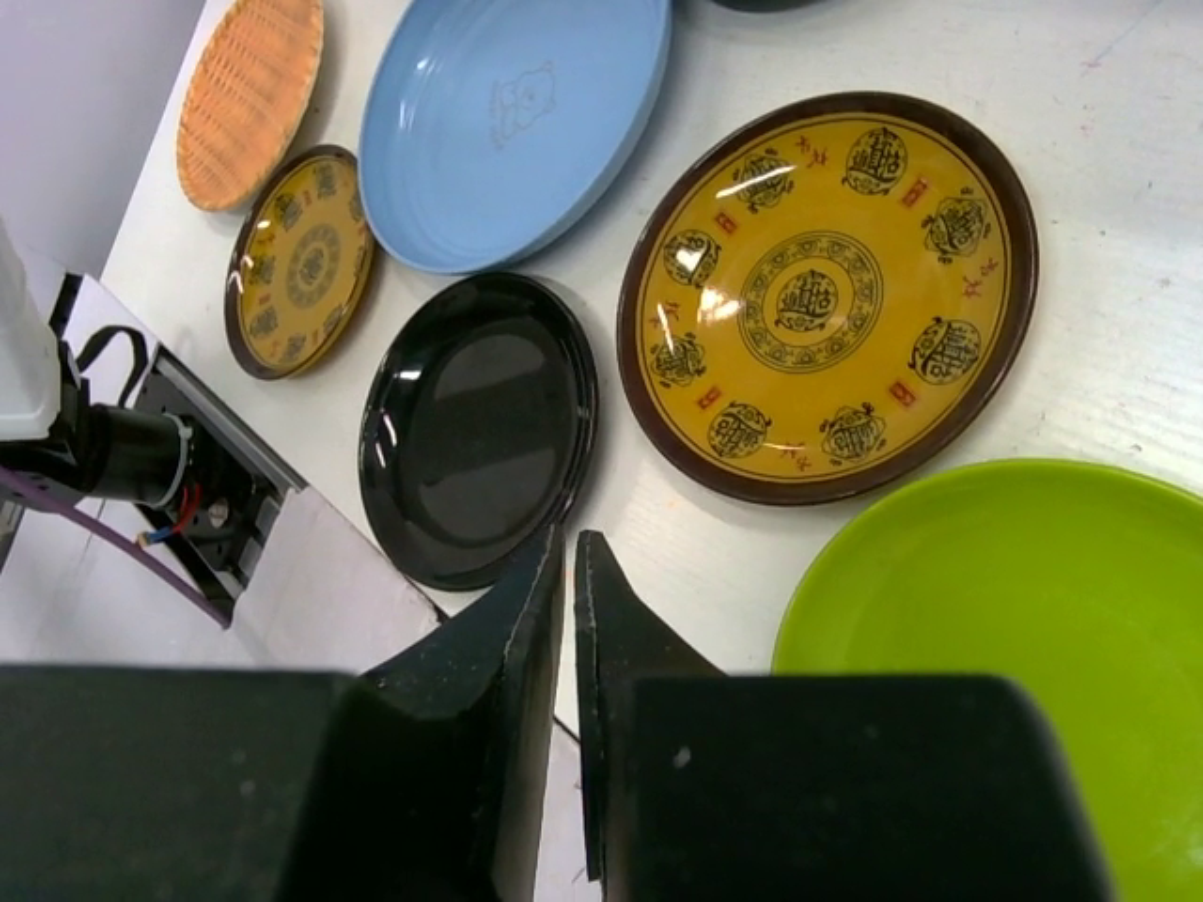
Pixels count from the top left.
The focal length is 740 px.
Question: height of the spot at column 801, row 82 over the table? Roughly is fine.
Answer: 0 cm

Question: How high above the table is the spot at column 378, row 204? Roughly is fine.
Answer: 2 cm

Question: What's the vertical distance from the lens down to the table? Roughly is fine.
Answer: 26 cm

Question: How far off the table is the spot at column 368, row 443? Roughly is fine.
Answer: 2 cm

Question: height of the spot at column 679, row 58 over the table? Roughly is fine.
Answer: 0 cm

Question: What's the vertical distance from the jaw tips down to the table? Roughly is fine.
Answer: 14 cm

